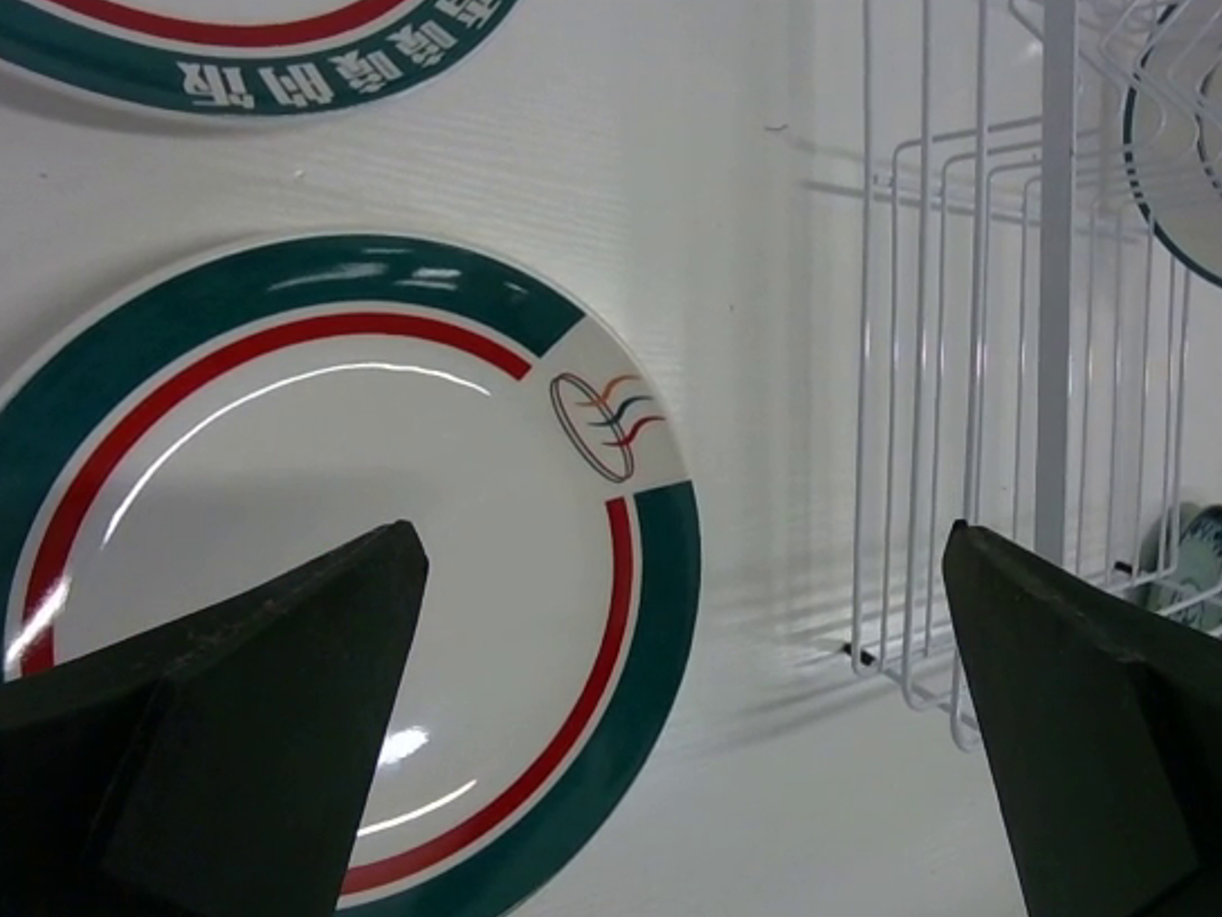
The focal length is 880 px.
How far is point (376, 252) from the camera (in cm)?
22.7
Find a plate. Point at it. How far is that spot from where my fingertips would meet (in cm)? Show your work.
Where the fingertips would meet: pixel (678, 544), depth ≈ 14.9 cm
Plate: pixel (284, 398), depth ≈ 22.8 cm
Forward = object depth - fingertip depth = 22.8 - 14.9 = 7.9 cm
Right of the fingertips ≈ -10.6 cm
Down from the fingertips ≈ -2.8 cm
Distance = sqrt(forward^2 + right^2 + down^2) = sqrt(7.9^2 + (-10.6)^2 + (-2.8)^2) = 13.5 cm
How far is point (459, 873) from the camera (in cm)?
25.3
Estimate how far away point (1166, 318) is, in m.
0.534
